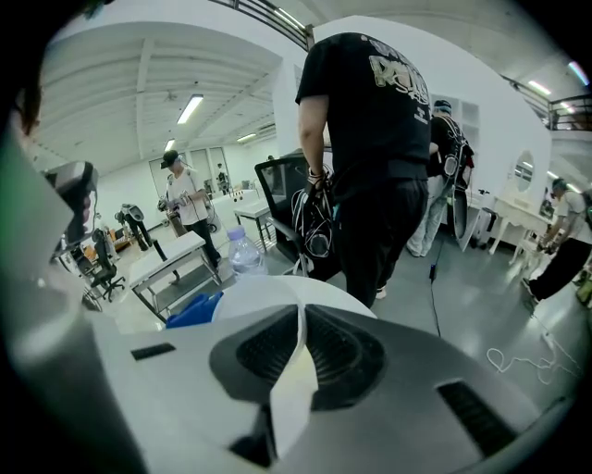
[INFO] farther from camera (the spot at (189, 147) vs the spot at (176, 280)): the spot at (189, 147)
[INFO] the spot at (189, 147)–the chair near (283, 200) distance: 619 cm
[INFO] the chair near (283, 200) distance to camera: 87 cm
